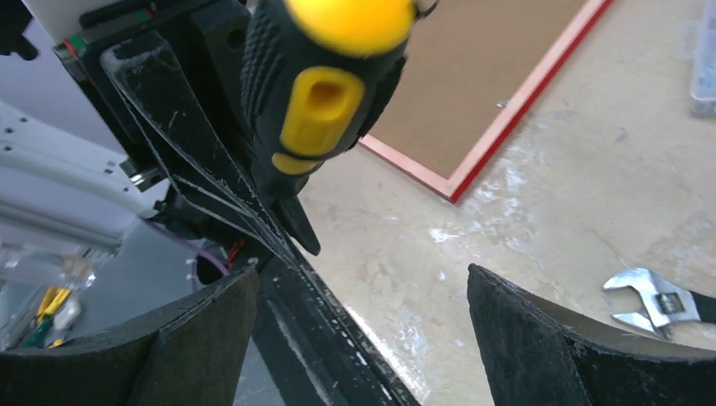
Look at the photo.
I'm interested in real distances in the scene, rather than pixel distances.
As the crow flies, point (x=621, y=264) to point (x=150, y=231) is 0.77m.
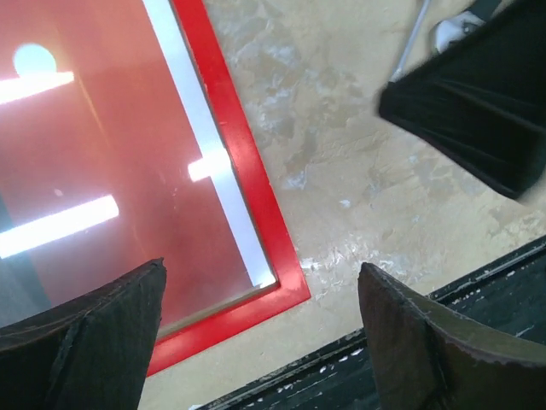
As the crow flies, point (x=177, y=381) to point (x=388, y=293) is 0.23m.
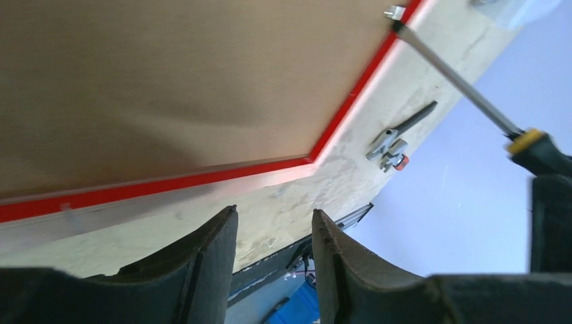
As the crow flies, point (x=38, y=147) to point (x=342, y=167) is 0.32m.
